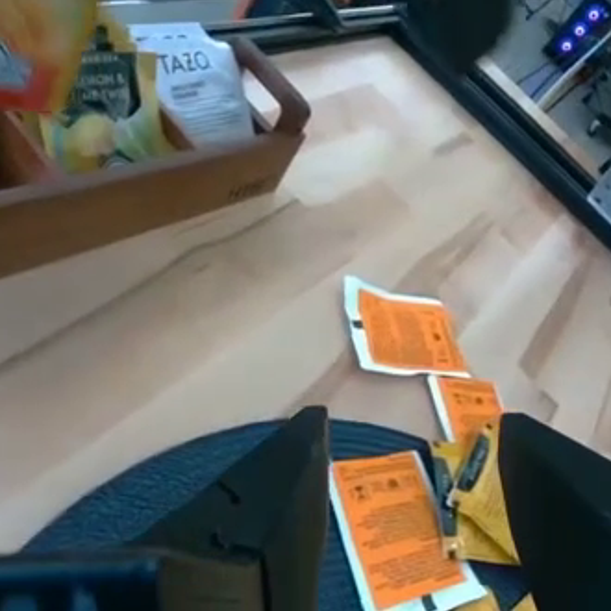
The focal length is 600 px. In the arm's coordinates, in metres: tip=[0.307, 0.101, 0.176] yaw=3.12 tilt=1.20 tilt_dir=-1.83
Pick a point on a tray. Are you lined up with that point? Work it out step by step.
Tray: pixel (49, 187)
Spot straight below the gripper: below the image
Error right in the image ≈ -0.100 m
Error up in the image ≈ 0.154 m
Image right, in the arm's axes = (cos(yaw), sin(yaw)) = (cos(3.12), sin(3.12)) = (-1.000, 0.022)
Image up, in the arm's axes = (-sin(yaw), cos(yaw)) = (-0.022, -1.000)
Move = error right · image right + error up · image up = -0.100 · (-1.000, 0.022) + 0.154 · (-0.022, -1.000) = (0.097, -0.156) m
Target = tip + move = (0.307, 0.101) + (0.097, -0.156) = (0.404, -0.055) m
Length of the move = √(0.097² + (-0.156)²) = 0.184 m
Lined up (within 0.02 m)? 0.184 ≥ 0.02, so no
